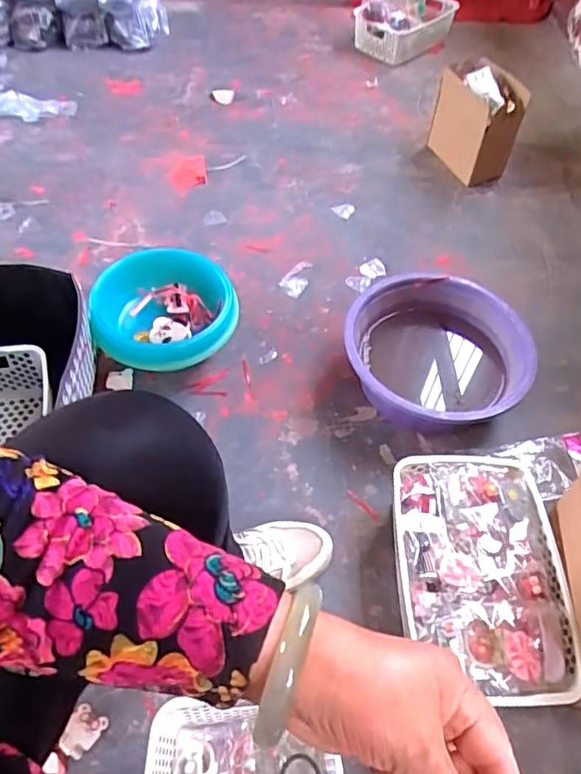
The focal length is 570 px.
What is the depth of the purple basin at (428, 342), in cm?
92.9
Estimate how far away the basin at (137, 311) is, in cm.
96.2
